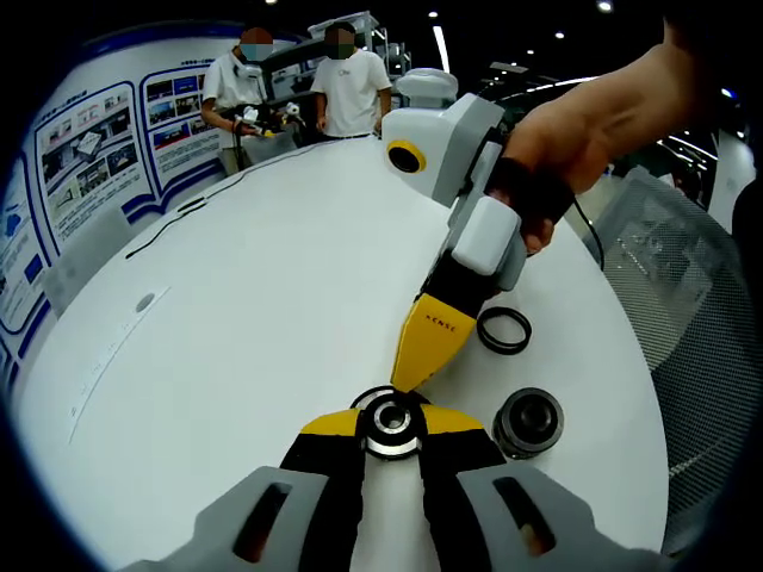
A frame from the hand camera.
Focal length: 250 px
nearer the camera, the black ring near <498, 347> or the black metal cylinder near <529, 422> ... the black metal cylinder
